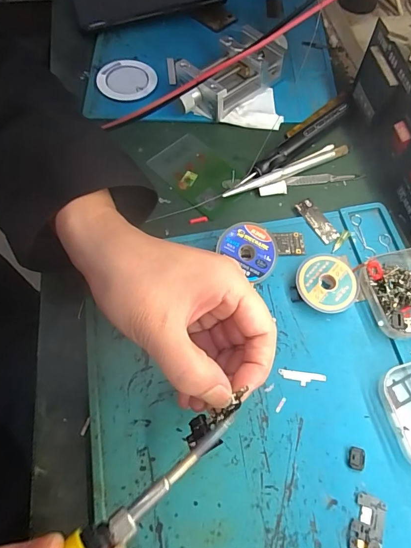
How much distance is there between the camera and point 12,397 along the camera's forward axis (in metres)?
0.461

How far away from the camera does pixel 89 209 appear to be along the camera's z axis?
0.738 ft

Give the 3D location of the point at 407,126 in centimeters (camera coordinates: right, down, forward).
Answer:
(15.6, -11.4, 26.4)

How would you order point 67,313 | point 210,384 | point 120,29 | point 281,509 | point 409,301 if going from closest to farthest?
point 210,384, point 281,509, point 409,301, point 67,313, point 120,29

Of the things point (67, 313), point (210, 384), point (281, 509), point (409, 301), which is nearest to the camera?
point (210, 384)

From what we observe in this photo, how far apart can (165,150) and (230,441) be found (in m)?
0.242

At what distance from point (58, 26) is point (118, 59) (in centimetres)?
8.0

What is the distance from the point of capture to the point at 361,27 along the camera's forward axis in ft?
1.236

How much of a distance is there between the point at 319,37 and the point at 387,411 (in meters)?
0.393

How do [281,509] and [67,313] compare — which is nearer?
[281,509]

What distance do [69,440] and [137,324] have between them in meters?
0.098

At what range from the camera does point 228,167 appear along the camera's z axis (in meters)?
0.327

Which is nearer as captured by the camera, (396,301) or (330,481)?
(330,481)

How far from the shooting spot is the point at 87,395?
25.4 cm

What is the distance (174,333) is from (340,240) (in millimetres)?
164

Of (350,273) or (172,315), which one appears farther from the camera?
(350,273)

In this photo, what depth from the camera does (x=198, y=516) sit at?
0.730 ft

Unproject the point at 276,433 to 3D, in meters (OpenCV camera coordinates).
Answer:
(0.047, 0.100, 0.238)

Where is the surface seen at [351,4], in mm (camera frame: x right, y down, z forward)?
(165, -303, 381)

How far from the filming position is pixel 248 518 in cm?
22.1

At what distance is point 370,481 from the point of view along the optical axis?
0.224m

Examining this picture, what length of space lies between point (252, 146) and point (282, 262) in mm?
123

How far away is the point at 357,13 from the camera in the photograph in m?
0.387
